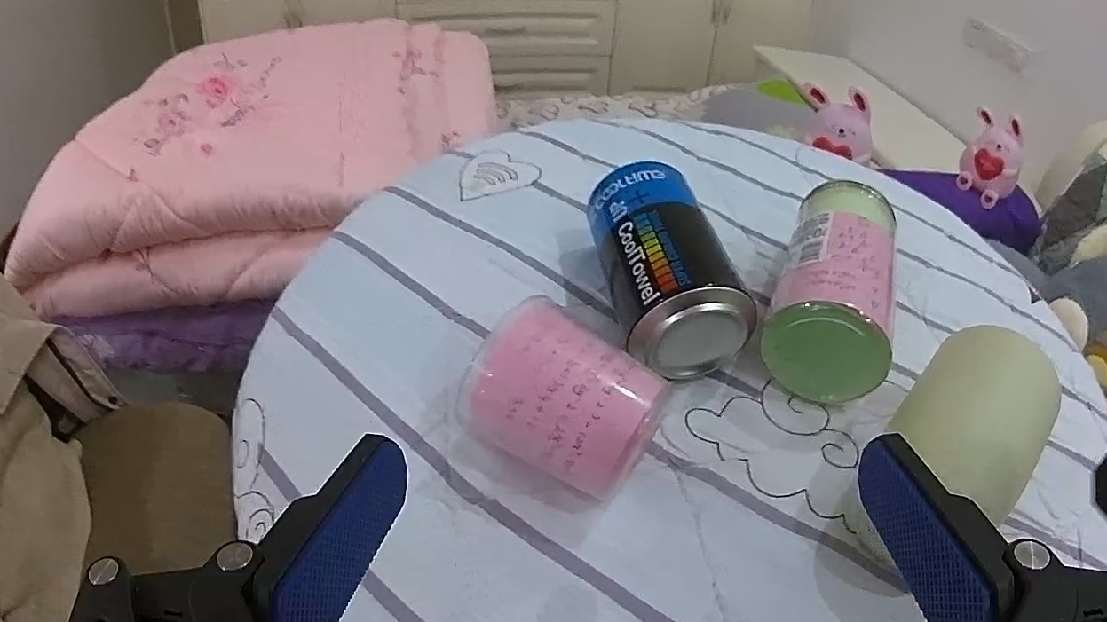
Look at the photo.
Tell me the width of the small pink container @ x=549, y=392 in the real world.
0.069 m
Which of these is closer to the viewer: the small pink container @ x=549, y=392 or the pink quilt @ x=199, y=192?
The small pink container
